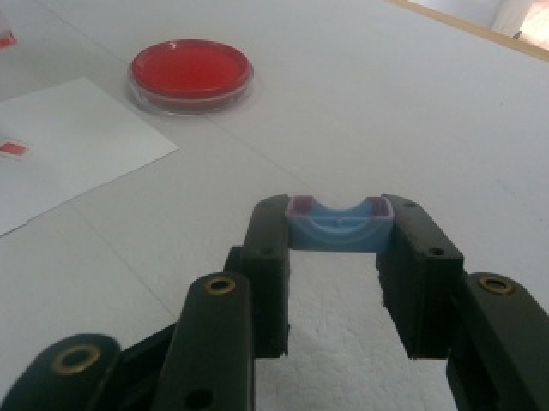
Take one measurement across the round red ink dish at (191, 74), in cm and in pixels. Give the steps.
Actual size ~ 7.6 cm
Edge pixels: (129, 77), (253, 77)
Apparent size = 253 - 129 = 124 px
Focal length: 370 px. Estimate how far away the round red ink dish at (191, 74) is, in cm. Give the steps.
Depth = focal length * actual size / apparent size = 370 * 7.6 / 124 = 22.7 cm
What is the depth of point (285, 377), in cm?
12.8
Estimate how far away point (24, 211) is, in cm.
16.6
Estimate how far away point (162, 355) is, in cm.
6.4
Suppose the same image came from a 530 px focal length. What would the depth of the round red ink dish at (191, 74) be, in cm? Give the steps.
Depth = focal length * actual size / apparent size = 530 * 7.6 / 124 = 32.5 cm
